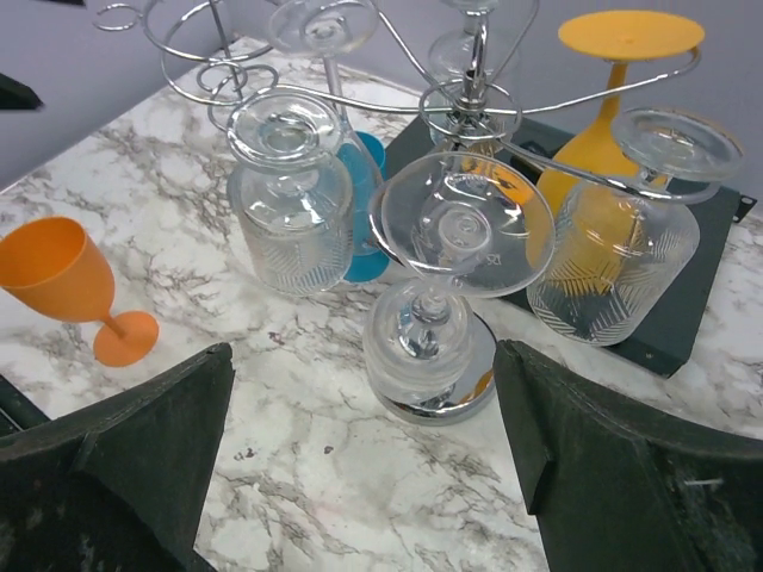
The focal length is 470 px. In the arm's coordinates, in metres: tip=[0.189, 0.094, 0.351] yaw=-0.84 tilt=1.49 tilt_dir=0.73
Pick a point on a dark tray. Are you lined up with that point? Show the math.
Dark tray: at (661, 344)
Spot straight below the gripper: (393, 527)
Offset right in the image ≈ 0.280 m
Offset up in the image ≈ 0.158 m
Image right, in the arm's axes = (cos(yaw), sin(yaw)) = (cos(-0.84), sin(-0.84)) = (0.667, -0.745)
Image up, in the arm's axes = (-sin(yaw), cos(yaw)) = (0.745, 0.667)
Move = offset right × image right + offset up × image up = 0.280 × (0.667, -0.745) + 0.158 × (0.745, 0.667) = (0.304, -0.103) m
Goal = tip + move = (0.189, 0.094) + (0.304, -0.103) = (0.493, -0.009) m
Length of the move = √(0.304² + (-0.103)²) = 0.321 m
Lined up (within 0.02 m)? 0.321 ≥ 0.02, so no
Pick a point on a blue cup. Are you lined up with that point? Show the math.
Blue cup: at (366, 267)
Spot straight below the gripper: (393, 527)
Offset right in the image ≈ -0.028 m
Offset up in the image ≈ 0.297 m
Image right, in the arm's axes = (cos(yaw), sin(yaw)) = (cos(-0.84), sin(-0.84)) = (0.667, -0.745)
Image up, in the arm's axes = (-sin(yaw), cos(yaw)) = (0.745, 0.667)
Move = offset right × image right + offset up × image up = -0.028 × (0.667, -0.745) + 0.297 × (0.745, 0.667) = (0.203, 0.219) m
Goal = tip + move = (0.189, 0.094) + (0.203, 0.219) = (0.392, 0.313) m
Length of the move = √(0.203² + 0.219²) = 0.299 m
Lined up (within 0.02 m)? 0.299 ≥ 0.02, so no
